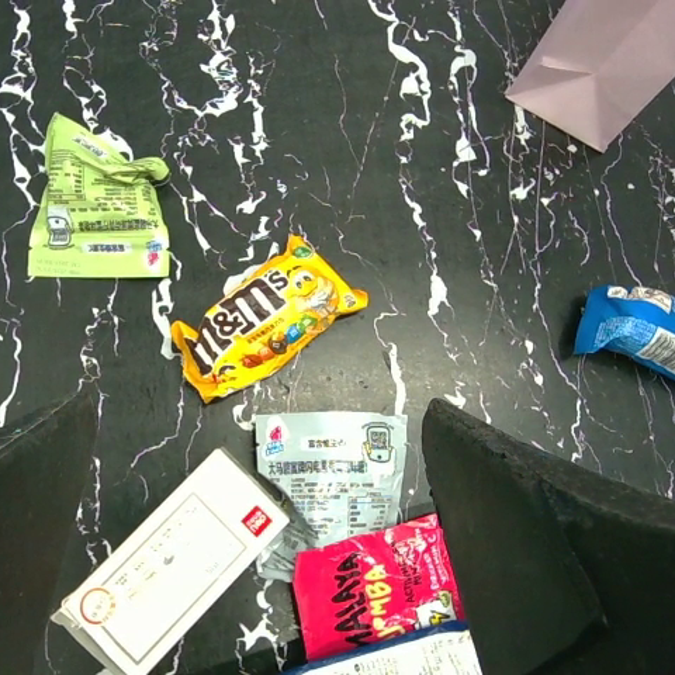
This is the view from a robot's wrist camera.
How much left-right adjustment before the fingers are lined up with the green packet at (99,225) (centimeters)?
left 10.1 centimeters
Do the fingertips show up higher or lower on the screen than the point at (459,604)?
higher
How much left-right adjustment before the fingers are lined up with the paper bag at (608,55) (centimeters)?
right 21.3 centimeters
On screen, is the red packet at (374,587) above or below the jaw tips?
below
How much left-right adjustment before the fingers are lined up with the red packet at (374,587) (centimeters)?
right 6.3 centimeters
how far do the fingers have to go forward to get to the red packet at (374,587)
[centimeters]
0.9 centimeters
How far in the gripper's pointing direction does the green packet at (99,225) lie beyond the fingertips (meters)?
0.193 meters
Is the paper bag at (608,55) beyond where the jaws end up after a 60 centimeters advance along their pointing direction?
no
